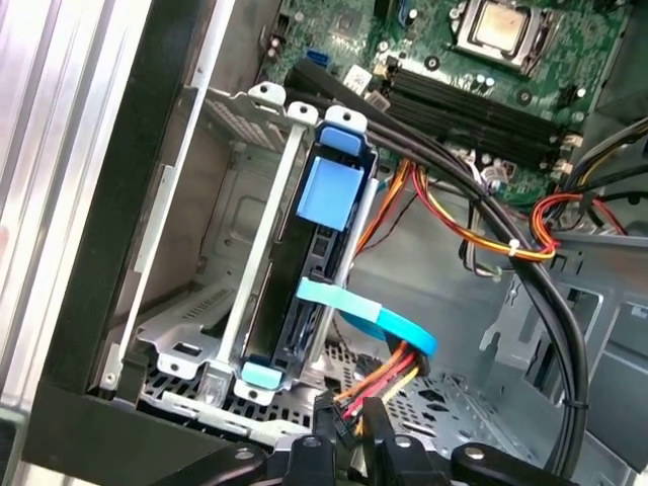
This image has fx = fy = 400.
If I'm looking through this camera, how far away is the disk at (x=287, y=265)?
1) 9 cm
2) 17 cm
-> 2) 17 cm
Which is nearer to us in this shot, the spot at (x=630, y=214) or the spot at (x=629, y=303)?
1) the spot at (x=630, y=214)
2) the spot at (x=629, y=303)
-> 2) the spot at (x=629, y=303)
Tell me the distance from the viewpoint to the spot at (x=617, y=84).
1) 29 cm
2) 15 cm
3) 110 cm
4) 57 cm
-> 1) 29 cm
What's the range from the camera to the spot at (x=204, y=450)?
1) 24 cm
2) 16 cm
-> 2) 16 cm
Give me the depth of the spot at (x=359, y=191).
1) 18 cm
2) 38 cm
3) 83 cm
4) 8 cm
-> 1) 18 cm
